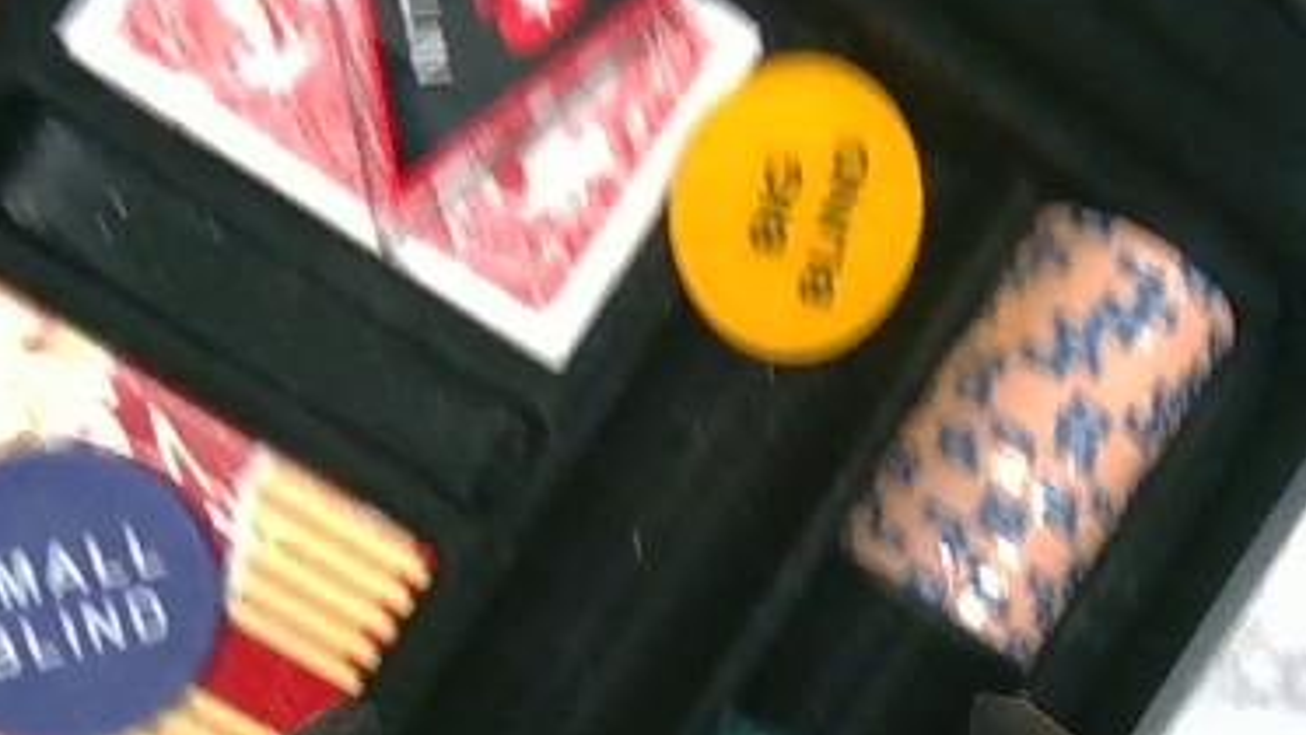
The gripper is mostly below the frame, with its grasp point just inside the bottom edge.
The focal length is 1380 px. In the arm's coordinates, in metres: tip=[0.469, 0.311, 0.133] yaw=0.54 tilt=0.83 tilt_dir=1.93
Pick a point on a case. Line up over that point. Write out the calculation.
Case: at (621, 586)
Where the gripper would land: (591, 630)
Offset right in the image ~ 0.005 m
Offset up in the image ~ 0.007 m
Image right, in the arm's axes = (cos(yaw), sin(yaw)) = (cos(0.54), sin(0.54)) = (0.858, 0.514)
Image up, in the arm's axes = (-sin(yaw), cos(yaw)) = (-0.514, 0.858)
Move = offset right * image right + offset up * image up = 0.005 * (0.858, 0.514) + 0.007 * (-0.514, 0.858) = (0.001, 0.009) m
New position = tip + move = (0.469, 0.311) + (0.001, 0.009) = (0.470, 0.320) m
Distance to move = sqrt(0.001**2 + 0.009**2) = 0.009 m
Lined up already (within 0.02 m)? 0.009 < 0.02, so yes
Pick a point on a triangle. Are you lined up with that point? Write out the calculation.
Triangle: at (488, 15)
Where the gripper would land: (591, 630)
Offset right in the image ~ -0.017 m
Offset up in the image ~ 0.099 m
Image right, in the arm's axes = (cos(yaw), sin(yaw)) = (cos(0.54), sin(0.54)) = (0.858, 0.514)
Image up, in the arm's axes = (-sin(yaw), cos(yaw)) = (-0.514, 0.858)
Move = offset right * image right + offset up * image up = -0.017 * (0.858, 0.514) + 0.099 * (-0.514, 0.858) = (-0.065, 0.076) m
New position = tip + move = (0.469, 0.311) + (-0.065, 0.076) = (0.404, 0.387) m
Distance to move = sqrt((-0.065)**2 + 0.076**2) = 0.100 m
Lined up (within 0.02 m)? 0.100 >= 0.02, so no
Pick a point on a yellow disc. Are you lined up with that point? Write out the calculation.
Yellow disc: at (800, 176)
Where the gripper would land: (591, 630)
Offset right in the image ~ 0.035 m
Offset up in the image ~ 0.077 m
Image right, in the arm's axes = (cos(yaw), sin(yaw)) = (cos(0.54), sin(0.54)) = (0.858, 0.514)
Image up, in the arm's axes = (-sin(yaw), cos(yaw)) = (-0.514, 0.858)
Move = offset right * image right + offset up * image up = 0.035 * (0.858, 0.514) + 0.077 * (-0.514, 0.858) = (-0.010, 0.084) m
New position = tip + move = (0.469, 0.311) + (-0.010, 0.084) = (0.459, 0.395) m
Distance to move = sqrt((-0.010)**2 + 0.084**2) = 0.085 m
Lined up (within 0.02 m)? 0.085 >= 0.02, so no
